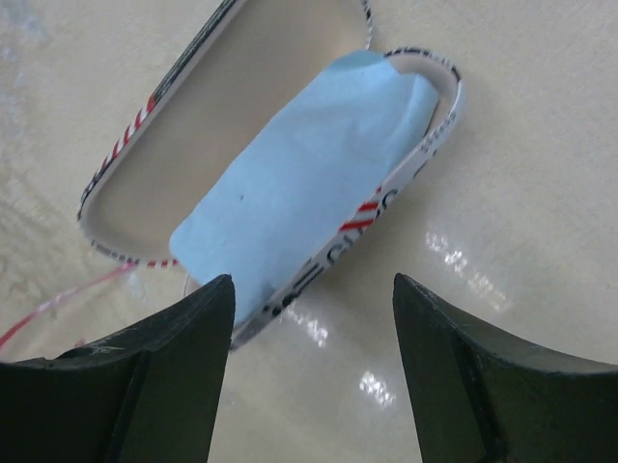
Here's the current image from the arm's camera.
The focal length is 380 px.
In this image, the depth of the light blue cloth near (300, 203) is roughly 17.8 centimetres.
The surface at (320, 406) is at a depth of 21.1 centimetres.
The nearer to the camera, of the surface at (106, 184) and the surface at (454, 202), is the surface at (106, 184).
